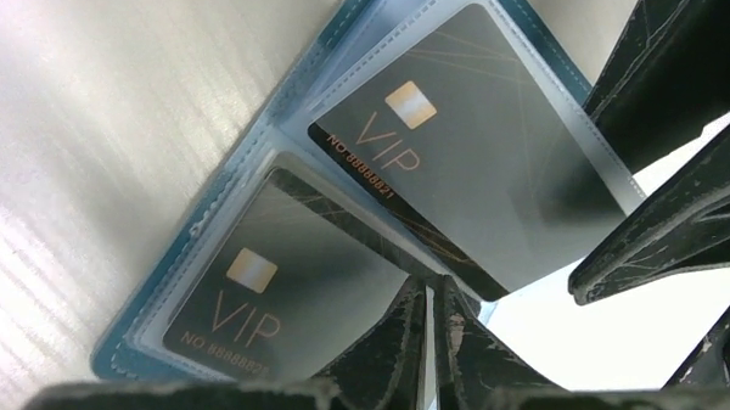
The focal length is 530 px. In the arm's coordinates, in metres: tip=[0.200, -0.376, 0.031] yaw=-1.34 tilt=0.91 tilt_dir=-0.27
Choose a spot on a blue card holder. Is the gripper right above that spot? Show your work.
Blue card holder: at (380, 4)
Going straight down, the gripper lands at: (394, 274)
Offset right in the picture ≈ -0.005 m
Offset up in the picture ≈ 0.081 m
Picture right, in the arm's axes = (cos(yaw), sin(yaw)) = (cos(-1.34), sin(-1.34)) = (0.229, -0.973)
Picture up, in the arm's axes = (-sin(yaw), cos(yaw)) = (0.973, 0.229)
Move = offset right × picture right + offset up × picture up = -0.005 × (0.229, -0.973) + 0.081 × (0.973, 0.229) = (0.078, 0.023) m
New position = tip + move = (0.200, -0.376) + (0.078, 0.023) = (0.278, -0.353) m
Length of the move = √(0.078² + 0.023²) = 0.081 m
Lined up (within 0.02 m)? 0.081 ≥ 0.02, so no
